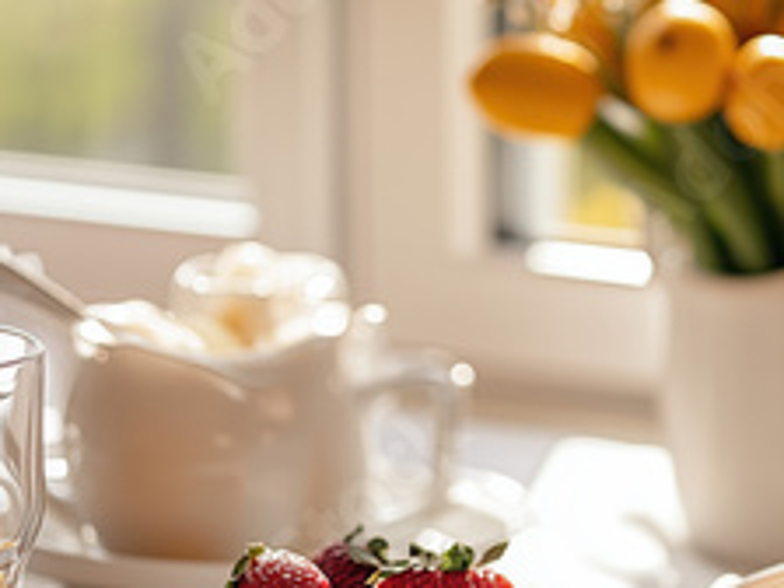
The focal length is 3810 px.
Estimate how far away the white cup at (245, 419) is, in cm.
116.8
